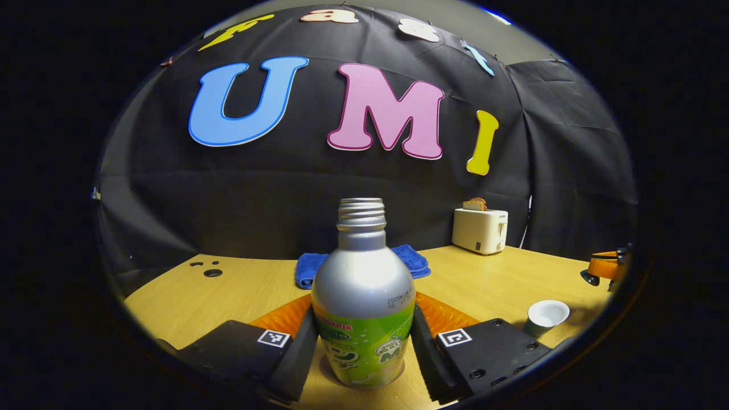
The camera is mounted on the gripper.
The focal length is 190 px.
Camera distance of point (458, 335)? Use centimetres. 5.7cm.
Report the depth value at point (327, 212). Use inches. 17.4in.
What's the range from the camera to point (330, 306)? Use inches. 3.0in.
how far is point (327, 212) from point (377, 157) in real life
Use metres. 0.198m.
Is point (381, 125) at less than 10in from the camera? No.
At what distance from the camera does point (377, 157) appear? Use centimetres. 44.7cm.
